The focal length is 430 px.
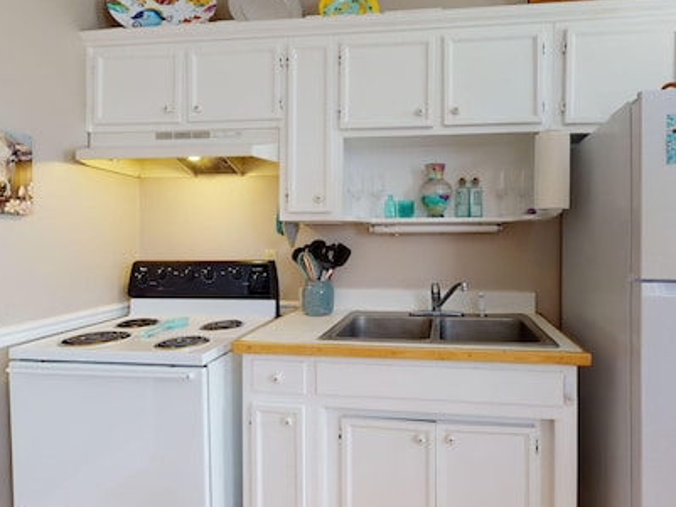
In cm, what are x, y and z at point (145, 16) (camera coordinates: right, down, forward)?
(-87, -111, 213)

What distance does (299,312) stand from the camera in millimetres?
2211

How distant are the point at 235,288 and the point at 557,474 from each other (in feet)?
5.23

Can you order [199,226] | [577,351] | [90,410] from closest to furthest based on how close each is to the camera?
[577,351], [90,410], [199,226]

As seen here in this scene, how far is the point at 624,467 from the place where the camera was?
1218mm

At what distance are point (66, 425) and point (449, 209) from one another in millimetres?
1746

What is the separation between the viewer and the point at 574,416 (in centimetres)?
135

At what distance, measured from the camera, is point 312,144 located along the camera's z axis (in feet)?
6.25

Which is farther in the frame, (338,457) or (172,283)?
(172,283)

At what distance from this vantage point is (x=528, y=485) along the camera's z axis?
4.62ft

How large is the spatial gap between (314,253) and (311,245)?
0.04m

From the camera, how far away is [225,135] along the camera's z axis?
1.98 metres

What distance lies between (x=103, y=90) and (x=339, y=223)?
4.00ft

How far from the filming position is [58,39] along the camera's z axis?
6.46ft

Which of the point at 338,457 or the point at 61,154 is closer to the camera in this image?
the point at 338,457

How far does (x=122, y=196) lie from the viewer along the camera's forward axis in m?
2.36

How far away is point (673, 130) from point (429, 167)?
3.58 feet

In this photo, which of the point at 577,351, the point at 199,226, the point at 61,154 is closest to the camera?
the point at 577,351

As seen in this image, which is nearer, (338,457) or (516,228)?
(338,457)

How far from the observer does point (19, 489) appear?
68.6 inches

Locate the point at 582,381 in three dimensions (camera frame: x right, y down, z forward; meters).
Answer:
(0.99, 0.52, 1.65)

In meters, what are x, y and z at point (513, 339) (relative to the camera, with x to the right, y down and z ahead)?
(0.81, 0.39, 1.90)

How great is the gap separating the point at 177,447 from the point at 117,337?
0.53m
